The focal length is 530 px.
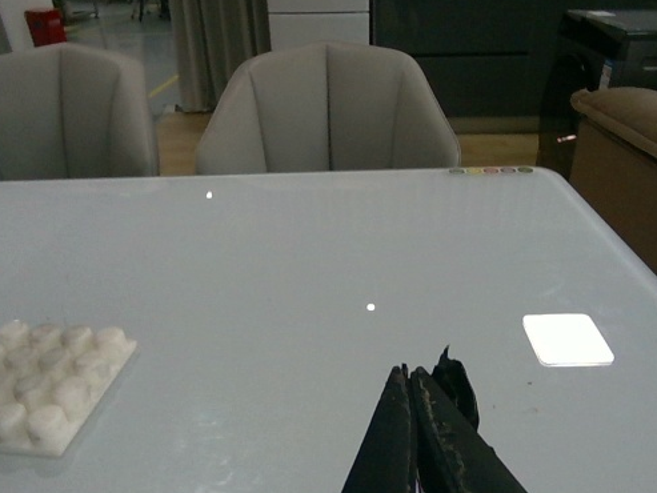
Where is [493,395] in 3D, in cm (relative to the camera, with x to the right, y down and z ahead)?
(14.0, 12.6, 44.3)

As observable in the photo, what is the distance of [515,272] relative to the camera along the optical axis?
0.608 meters

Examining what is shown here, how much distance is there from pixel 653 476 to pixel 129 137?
0.911 metres

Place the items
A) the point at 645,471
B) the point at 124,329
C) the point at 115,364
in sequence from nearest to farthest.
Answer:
the point at 645,471 < the point at 115,364 < the point at 124,329

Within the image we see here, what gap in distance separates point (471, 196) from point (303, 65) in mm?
431

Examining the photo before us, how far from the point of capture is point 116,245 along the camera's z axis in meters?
0.692

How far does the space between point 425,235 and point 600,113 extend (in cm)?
111.2

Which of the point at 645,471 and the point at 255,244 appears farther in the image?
the point at 255,244

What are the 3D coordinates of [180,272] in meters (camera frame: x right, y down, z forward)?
(-0.174, 0.031, 0.629)

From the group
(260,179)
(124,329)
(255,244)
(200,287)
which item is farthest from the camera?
(260,179)

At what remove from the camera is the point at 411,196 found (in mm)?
795

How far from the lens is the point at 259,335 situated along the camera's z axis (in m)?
0.523

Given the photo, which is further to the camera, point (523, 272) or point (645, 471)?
point (523, 272)

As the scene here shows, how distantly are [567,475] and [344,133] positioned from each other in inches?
30.07

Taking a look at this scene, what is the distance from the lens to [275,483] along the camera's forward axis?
37.4cm

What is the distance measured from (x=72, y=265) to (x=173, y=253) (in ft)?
0.395

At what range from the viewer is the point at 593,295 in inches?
22.19

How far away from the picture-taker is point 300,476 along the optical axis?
378mm

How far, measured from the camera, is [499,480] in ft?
0.223

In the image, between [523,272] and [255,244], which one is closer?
[523,272]

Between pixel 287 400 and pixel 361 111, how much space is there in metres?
0.686

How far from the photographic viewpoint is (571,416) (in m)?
0.420

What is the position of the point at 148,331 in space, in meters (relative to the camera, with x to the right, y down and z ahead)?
(-0.179, 0.084, 0.530)
